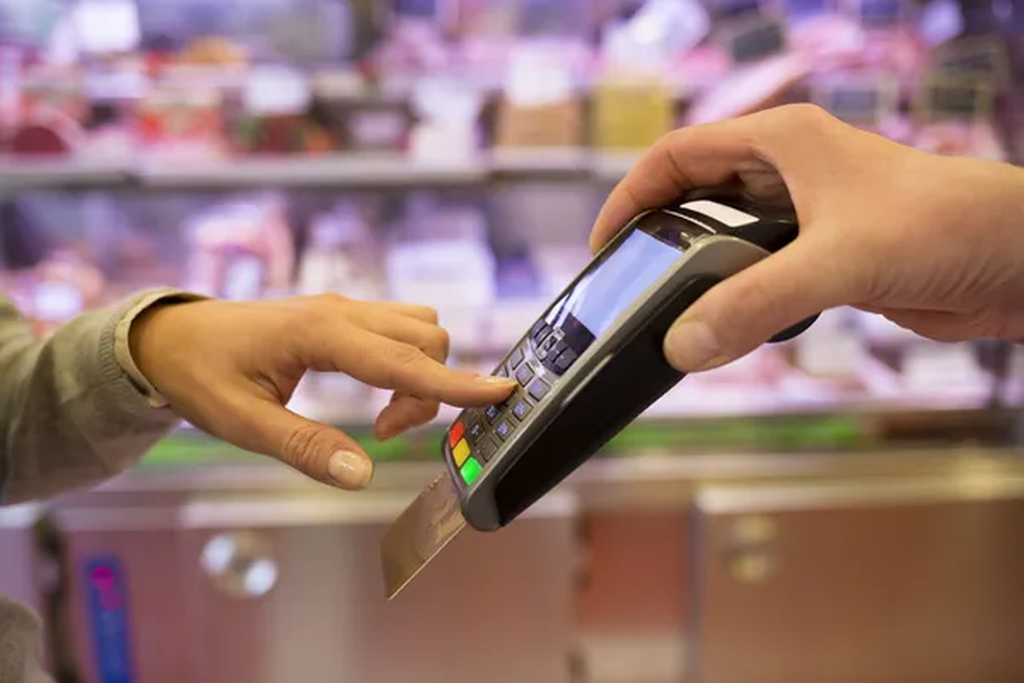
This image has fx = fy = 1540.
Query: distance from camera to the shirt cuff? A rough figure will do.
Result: 66 cm
